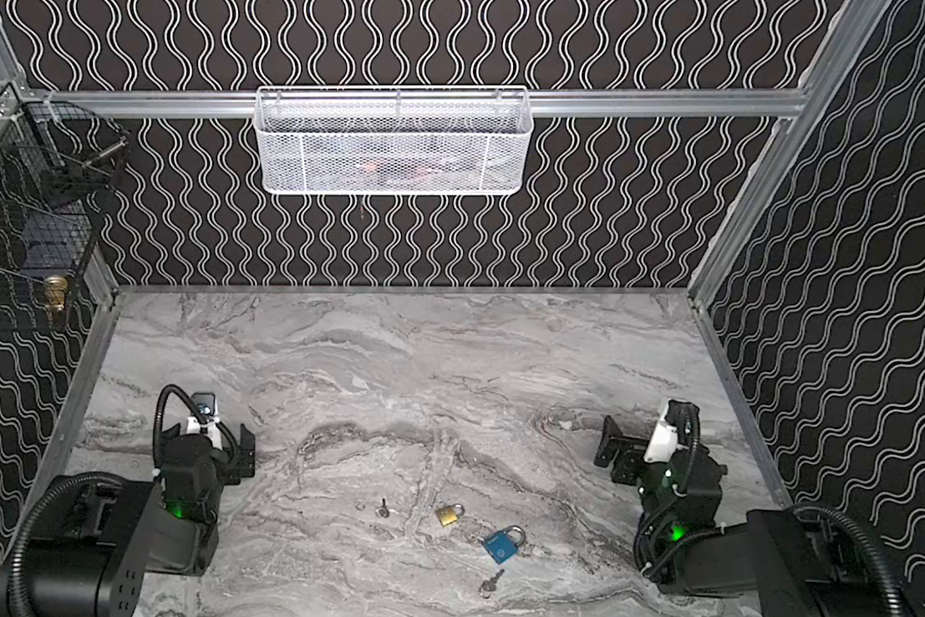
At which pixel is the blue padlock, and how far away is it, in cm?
(505, 545), 89.9 cm
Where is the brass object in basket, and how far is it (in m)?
(54, 283), 0.826 m
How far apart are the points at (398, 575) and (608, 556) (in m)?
0.305
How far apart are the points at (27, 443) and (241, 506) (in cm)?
36.7
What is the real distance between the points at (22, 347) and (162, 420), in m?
0.401
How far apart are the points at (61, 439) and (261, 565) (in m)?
0.450
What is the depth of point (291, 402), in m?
1.063
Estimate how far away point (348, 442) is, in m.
1.012
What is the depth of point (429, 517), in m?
0.933
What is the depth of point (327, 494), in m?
0.954
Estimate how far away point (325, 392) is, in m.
1.070
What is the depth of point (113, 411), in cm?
104.7
